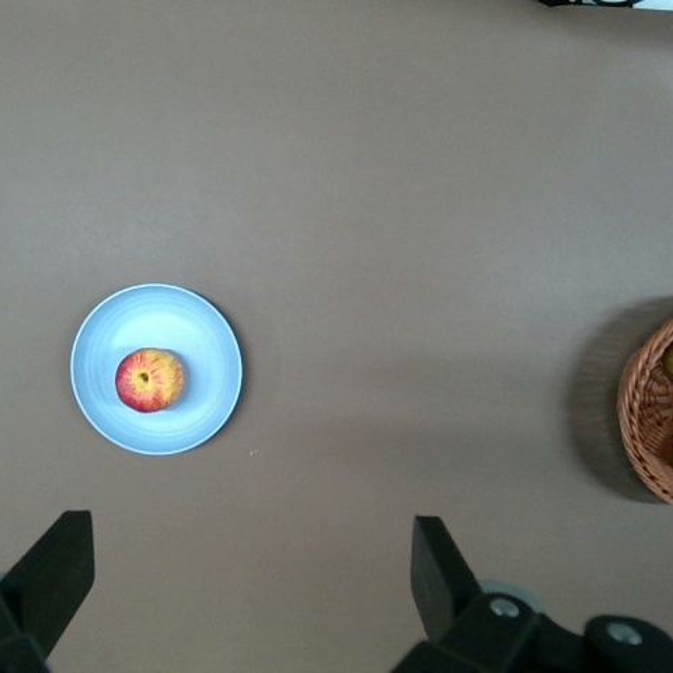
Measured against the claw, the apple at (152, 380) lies left.
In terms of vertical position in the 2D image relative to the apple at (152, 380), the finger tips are further down.
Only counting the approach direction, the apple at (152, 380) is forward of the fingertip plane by 42.8cm.
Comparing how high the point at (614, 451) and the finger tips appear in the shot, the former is higher.
